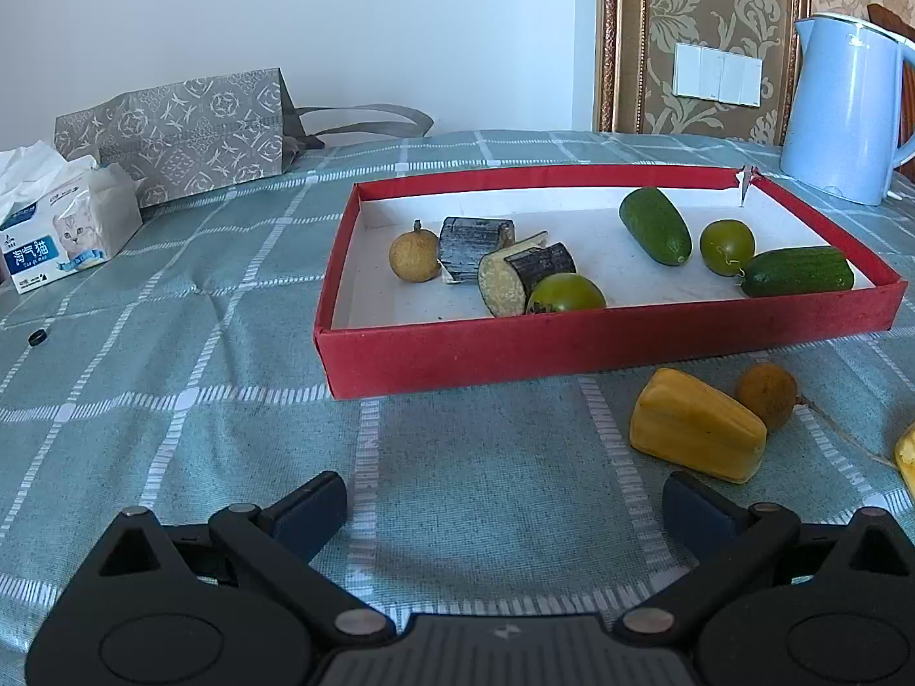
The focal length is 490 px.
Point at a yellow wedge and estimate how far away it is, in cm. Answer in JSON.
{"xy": [697, 426], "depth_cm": 15.3}
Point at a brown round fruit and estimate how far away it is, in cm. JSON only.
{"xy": [413, 258], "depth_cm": 24.8}
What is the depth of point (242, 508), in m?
0.093
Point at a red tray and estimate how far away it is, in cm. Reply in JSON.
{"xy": [609, 343], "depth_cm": 19.3}
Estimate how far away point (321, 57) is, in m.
0.614
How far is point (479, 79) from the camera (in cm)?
68.4
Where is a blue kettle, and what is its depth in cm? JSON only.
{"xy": [851, 106], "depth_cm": 41.2}
